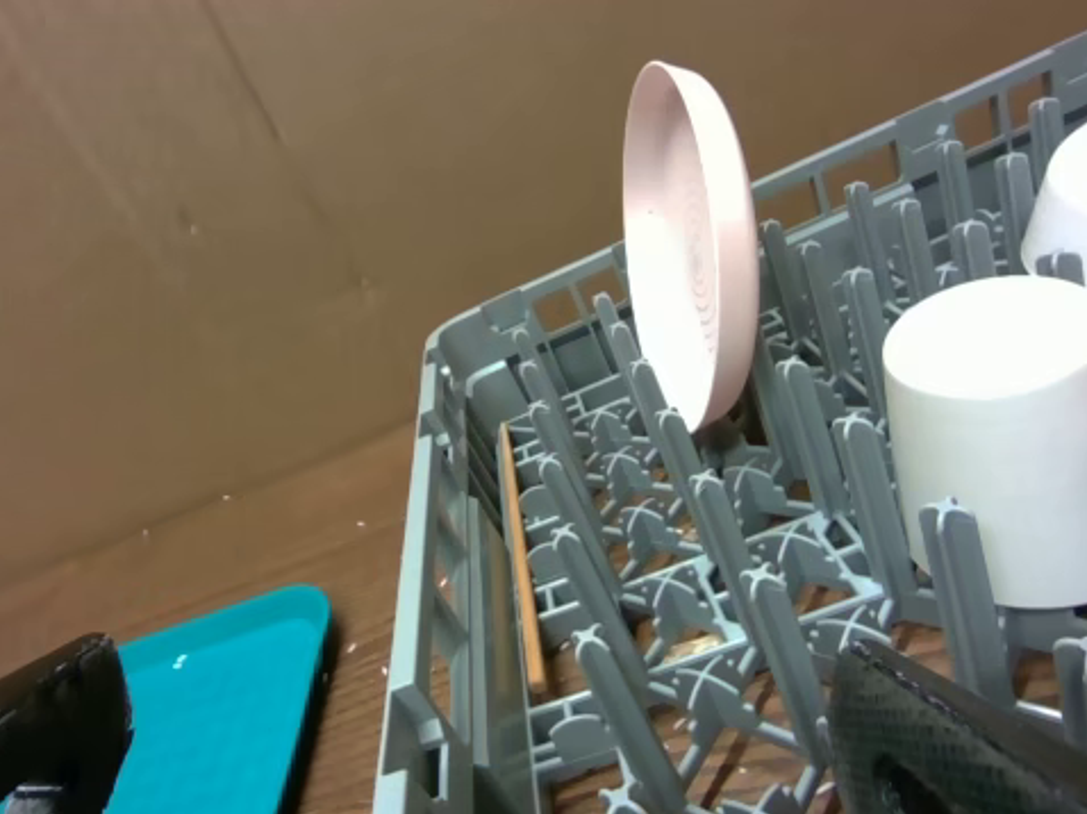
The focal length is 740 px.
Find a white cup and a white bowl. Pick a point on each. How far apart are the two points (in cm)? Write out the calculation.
White cup: at (1010, 378), depth ≈ 19.8 cm
White bowl: at (676, 308), depth ≈ 41.1 cm
Offset in the image plane ≈ 5.8 cm
Depth offset = 41.1 - 19.8 = 21.3 cm
Straight-line distance = sqrt(offset in the image plane^2 + depth offset^2) = sqrt(5.8^2 + 21.3^2) = 22.1 cm
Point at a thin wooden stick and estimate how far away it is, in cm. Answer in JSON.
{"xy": [505, 439], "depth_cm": 49.7}
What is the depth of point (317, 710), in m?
0.384
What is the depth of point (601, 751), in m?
0.267
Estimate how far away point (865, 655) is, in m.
0.088
